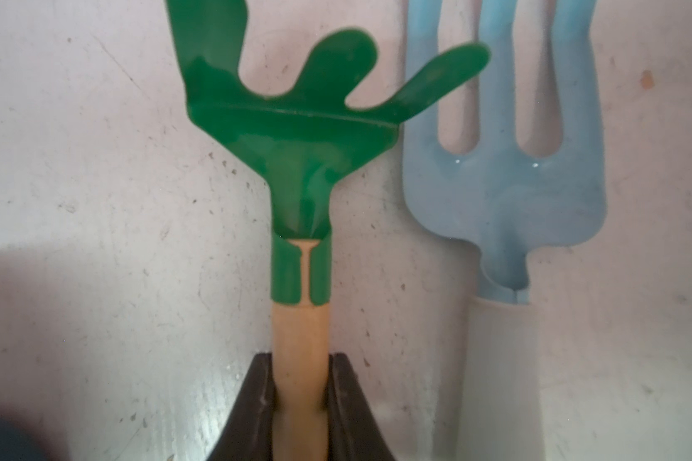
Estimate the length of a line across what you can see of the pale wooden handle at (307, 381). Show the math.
True size ≈ 1.5 cm
Opposite edges: (274, 381), (326, 381)
Size in the image = 326 - 274 = 52 px
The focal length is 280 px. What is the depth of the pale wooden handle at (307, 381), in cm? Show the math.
Depth = focal length * true size / size in the image = 280 * 1.5 / 52 = 8.1 cm
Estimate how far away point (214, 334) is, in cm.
10.7
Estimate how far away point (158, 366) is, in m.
0.11
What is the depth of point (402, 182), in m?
0.10
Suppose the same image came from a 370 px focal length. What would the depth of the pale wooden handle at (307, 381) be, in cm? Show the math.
Depth = focal length * true size / size in the image = 370 * 1.5 / 52 = 10.7 cm
